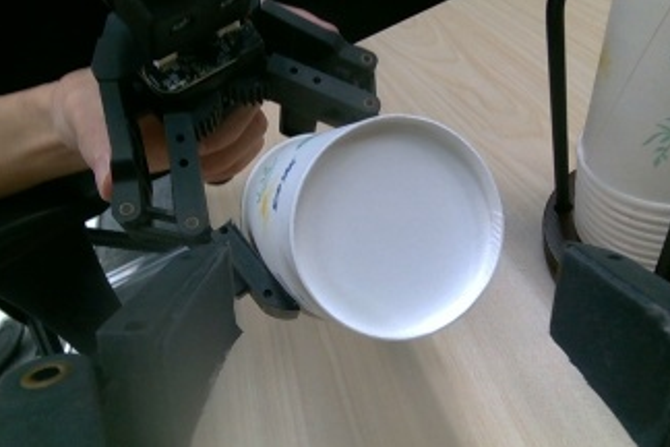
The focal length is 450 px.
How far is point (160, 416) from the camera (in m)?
0.064
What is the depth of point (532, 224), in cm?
24.5
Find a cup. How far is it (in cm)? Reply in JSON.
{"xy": [373, 207], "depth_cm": 10.6}
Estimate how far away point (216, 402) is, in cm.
23.9
